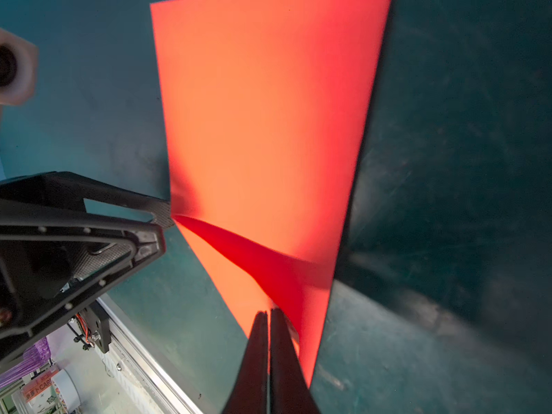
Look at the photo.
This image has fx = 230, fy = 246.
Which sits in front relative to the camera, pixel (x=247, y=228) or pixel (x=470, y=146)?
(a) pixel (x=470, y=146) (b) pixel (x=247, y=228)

a

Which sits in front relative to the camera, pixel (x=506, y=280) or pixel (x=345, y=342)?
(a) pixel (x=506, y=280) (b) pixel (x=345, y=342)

a

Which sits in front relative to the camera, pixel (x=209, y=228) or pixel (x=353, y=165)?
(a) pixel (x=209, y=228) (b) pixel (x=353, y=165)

b

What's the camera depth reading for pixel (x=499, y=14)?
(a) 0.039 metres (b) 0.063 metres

b

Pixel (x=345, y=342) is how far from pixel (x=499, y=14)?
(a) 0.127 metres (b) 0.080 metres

a

